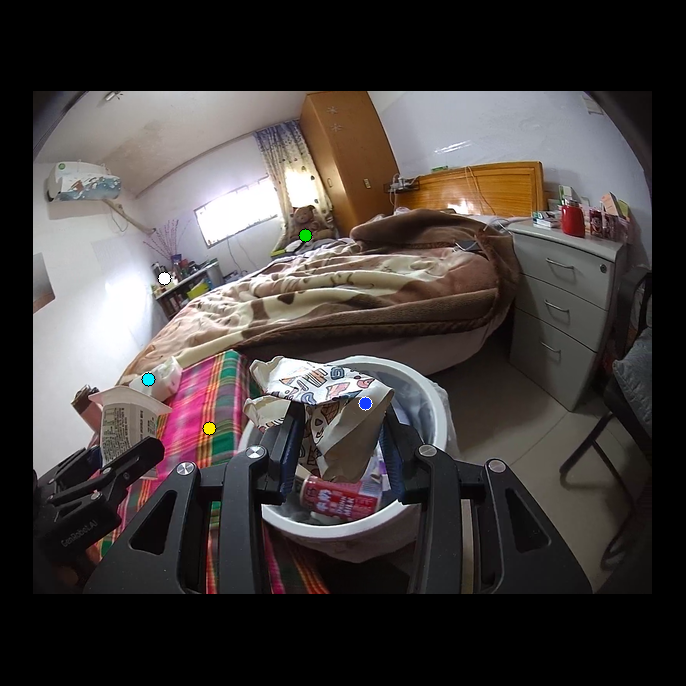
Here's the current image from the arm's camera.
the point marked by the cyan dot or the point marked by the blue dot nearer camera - The point marked by the blue dot.
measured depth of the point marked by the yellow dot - 11.9in.
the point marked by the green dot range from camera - 90.8in.
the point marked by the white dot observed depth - 80.3in.
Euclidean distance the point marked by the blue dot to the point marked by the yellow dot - 11.9in.
